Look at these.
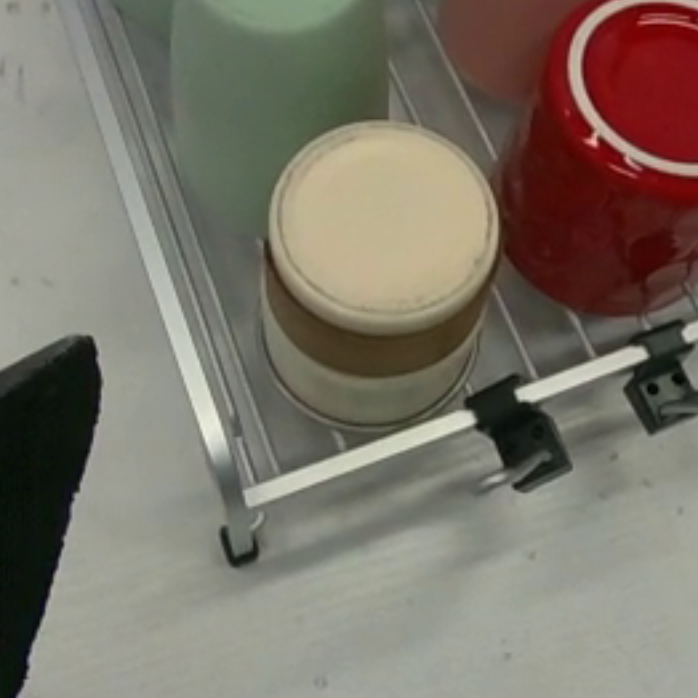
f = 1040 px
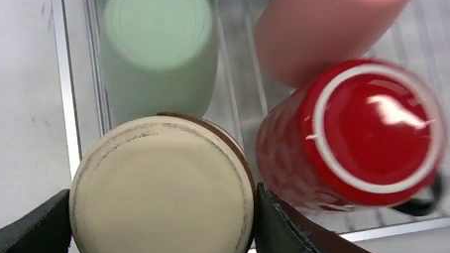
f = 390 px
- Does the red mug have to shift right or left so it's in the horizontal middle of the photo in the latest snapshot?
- Left
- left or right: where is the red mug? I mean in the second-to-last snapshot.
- Right
